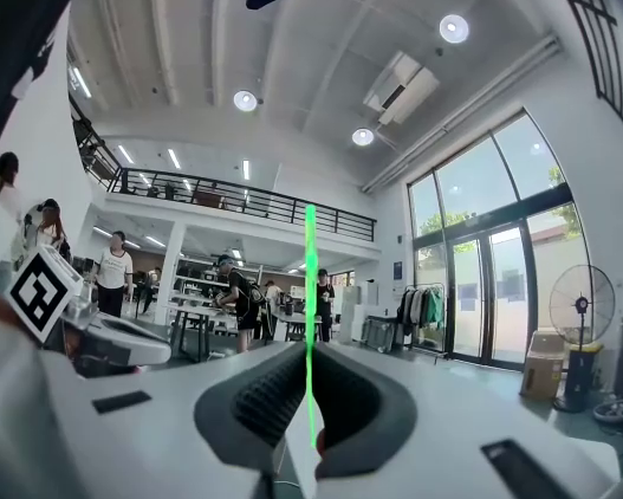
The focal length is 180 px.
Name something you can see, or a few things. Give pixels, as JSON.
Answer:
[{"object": "green star stick", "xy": [310, 295]}]

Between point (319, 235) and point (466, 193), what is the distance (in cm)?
363.2

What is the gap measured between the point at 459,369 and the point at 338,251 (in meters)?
3.753

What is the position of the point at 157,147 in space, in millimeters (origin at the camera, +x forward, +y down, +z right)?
(5167, -4065, -6018)

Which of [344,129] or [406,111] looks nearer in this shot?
[406,111]

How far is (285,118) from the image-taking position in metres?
4.903

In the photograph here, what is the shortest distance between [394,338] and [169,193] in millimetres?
7413

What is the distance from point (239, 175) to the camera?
279.15 inches

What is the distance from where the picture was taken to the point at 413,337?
375.9 centimetres

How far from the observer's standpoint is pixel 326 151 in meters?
5.604

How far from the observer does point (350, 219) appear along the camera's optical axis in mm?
5345

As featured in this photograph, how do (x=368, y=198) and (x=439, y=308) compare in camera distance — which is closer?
(x=439, y=308)

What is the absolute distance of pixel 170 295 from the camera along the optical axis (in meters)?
3.392

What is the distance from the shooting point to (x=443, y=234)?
3.545m

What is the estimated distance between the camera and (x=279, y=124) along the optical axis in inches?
201.49

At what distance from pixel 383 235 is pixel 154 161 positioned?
962.6cm

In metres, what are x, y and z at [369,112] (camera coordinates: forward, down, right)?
(4.238, -3.871, 1.640)

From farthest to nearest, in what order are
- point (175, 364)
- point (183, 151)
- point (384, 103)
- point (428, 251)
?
point (183, 151) > point (428, 251) > point (384, 103) > point (175, 364)
